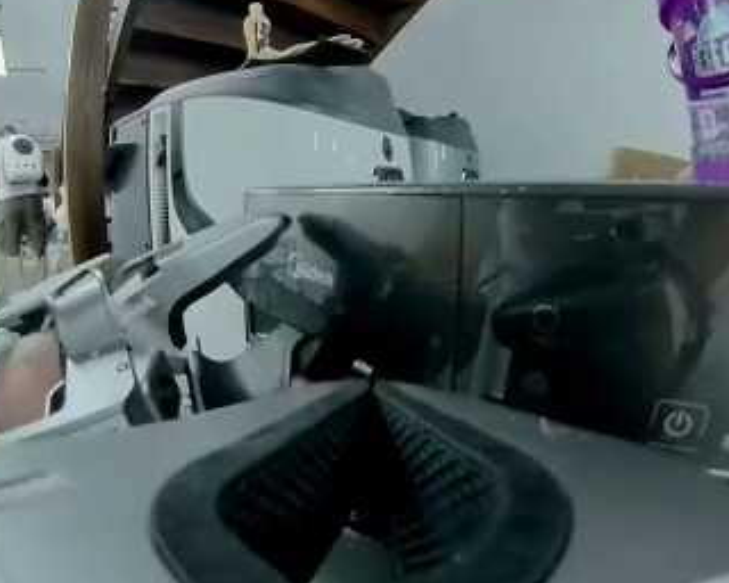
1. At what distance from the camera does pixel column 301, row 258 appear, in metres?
That's 0.214 metres.
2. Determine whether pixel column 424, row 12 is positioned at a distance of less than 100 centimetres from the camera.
No.
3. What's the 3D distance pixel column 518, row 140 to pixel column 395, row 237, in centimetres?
Roughly 148.0 centimetres in a straight line.
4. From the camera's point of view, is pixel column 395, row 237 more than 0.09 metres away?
Yes.
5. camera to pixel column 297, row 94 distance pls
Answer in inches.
That's 18.2 inches.
